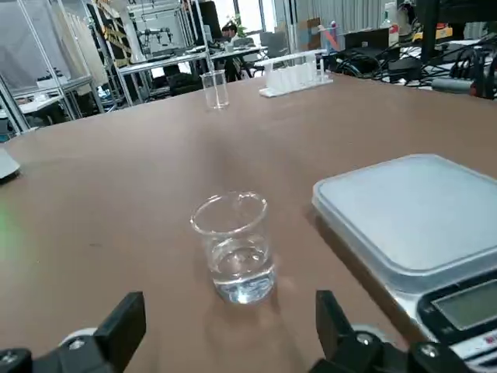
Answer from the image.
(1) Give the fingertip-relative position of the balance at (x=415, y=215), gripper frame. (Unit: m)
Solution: 0.139 meters right, 0.023 meters up and 0.085 meters forward
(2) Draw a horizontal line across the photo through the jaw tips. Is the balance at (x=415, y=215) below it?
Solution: no
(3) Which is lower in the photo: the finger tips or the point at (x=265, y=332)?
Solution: the point at (x=265, y=332)
